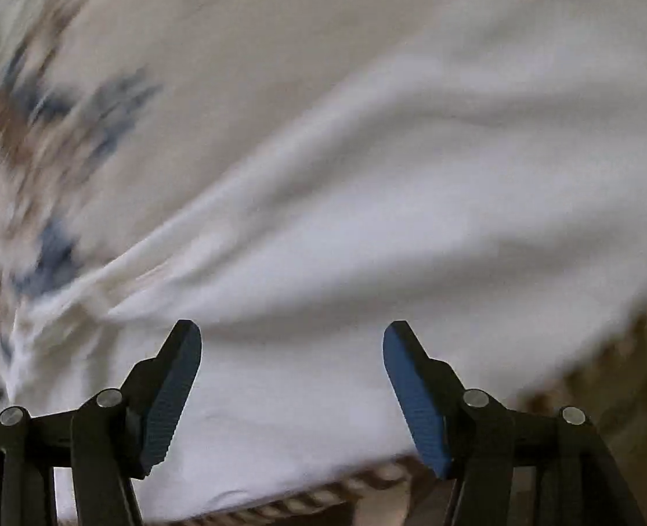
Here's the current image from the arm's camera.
The point at (x=139, y=468) — depth? Reply in plain English.
Answer: The point at (x=139, y=468) sits 0.056 m from the camera.
Camera distance of the point at (x=479, y=447)? Reply in plain English.
Answer: The z-distance from the camera to the point at (x=479, y=447) is 0.058 m.
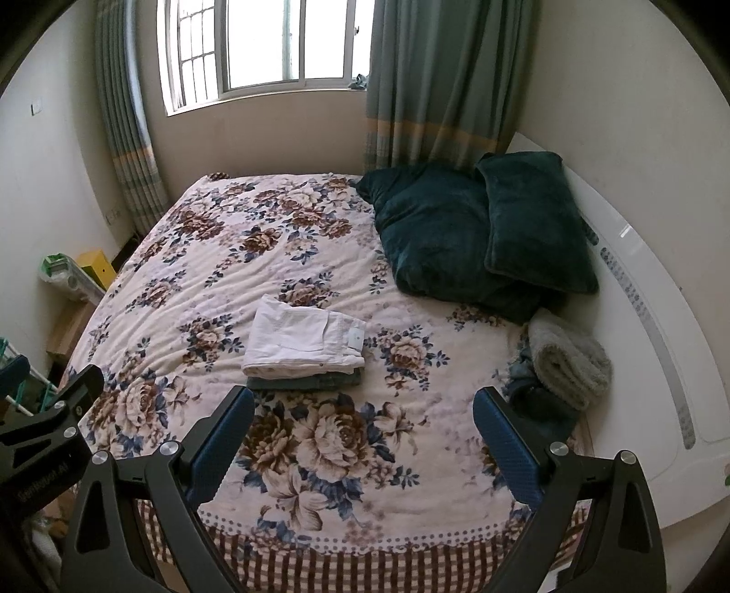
The point at (x=404, y=144) — depth? Reply in plain English.
Answer: The point at (x=404, y=144) sits 1.406 m from the camera.
Camera distance of the point at (x=310, y=164)? Reply in plain English.
Answer: The z-distance from the camera to the point at (x=310, y=164) is 1.603 m.
